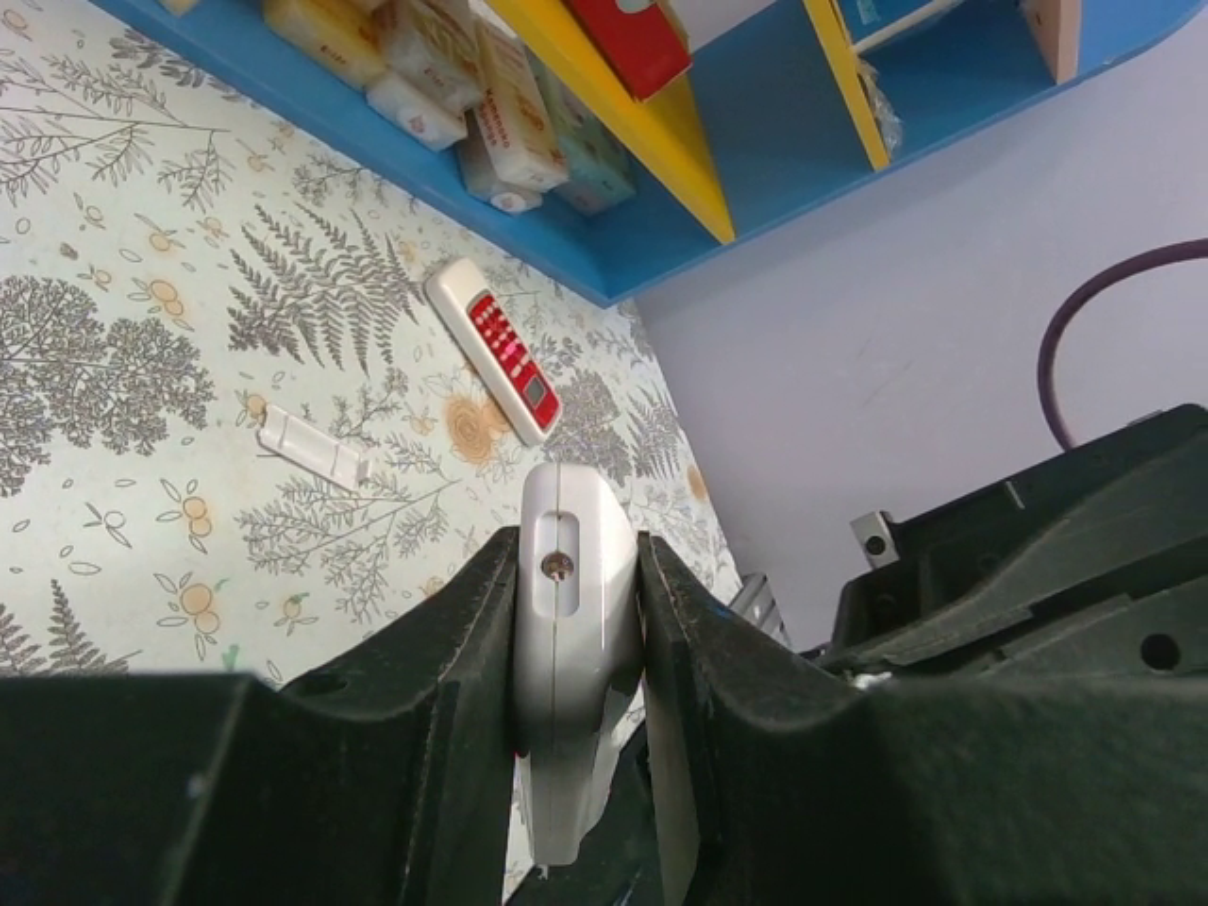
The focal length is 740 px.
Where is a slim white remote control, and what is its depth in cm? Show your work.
Pixel: (459, 293)
Edge pixels: (442, 267), (550, 431)
Size in pixels = sqrt((550 - 442)^2 + (431 - 267)^2) = 196 px
Actual size: about 13.1 cm
Depth = focal length * actual size / size in pixels = 740 * 13.1 / 196 = 49.5 cm
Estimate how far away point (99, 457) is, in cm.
26.7
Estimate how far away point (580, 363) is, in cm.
63.7
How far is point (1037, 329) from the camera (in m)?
0.685
